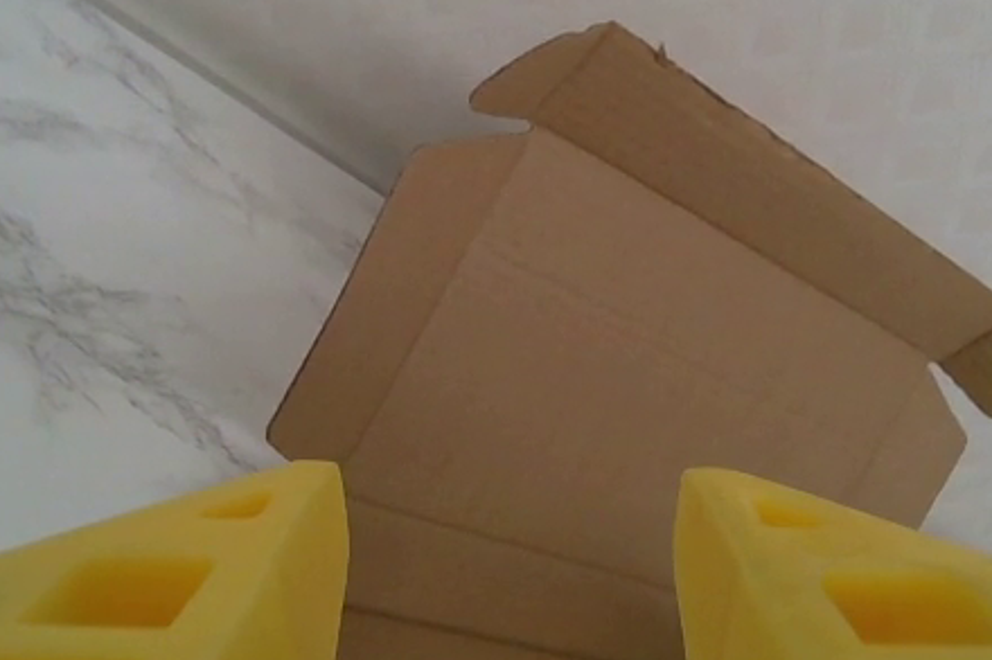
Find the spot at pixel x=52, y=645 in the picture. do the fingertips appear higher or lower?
Higher.
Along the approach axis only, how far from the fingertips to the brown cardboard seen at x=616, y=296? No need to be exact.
Approximately 23 centimeters.
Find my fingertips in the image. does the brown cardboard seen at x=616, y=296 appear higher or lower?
Higher.
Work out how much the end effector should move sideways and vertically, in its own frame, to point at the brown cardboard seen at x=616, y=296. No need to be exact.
Right by 4 centimeters, down by 12 centimeters.
